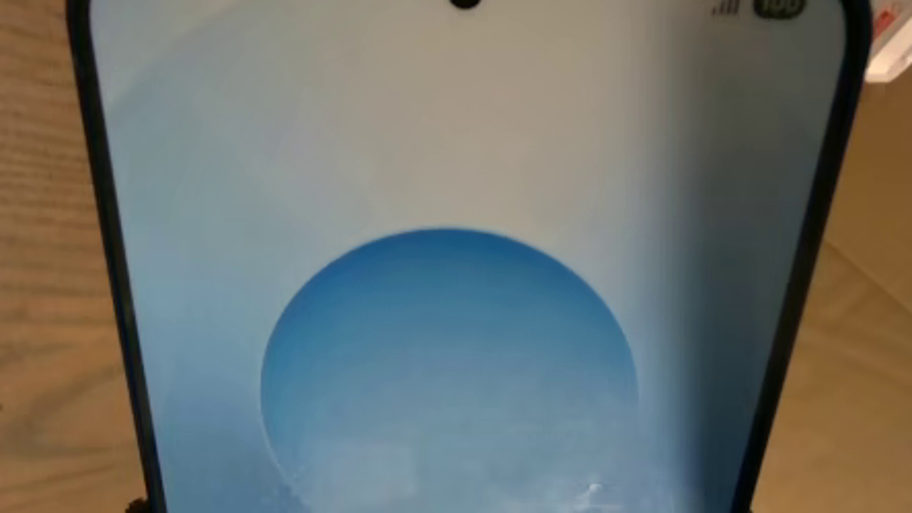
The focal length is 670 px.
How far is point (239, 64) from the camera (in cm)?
6.6
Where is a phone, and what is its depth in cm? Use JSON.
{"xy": [467, 167], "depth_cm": 6.9}
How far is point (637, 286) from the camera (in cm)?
7.3
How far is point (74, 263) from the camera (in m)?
0.172
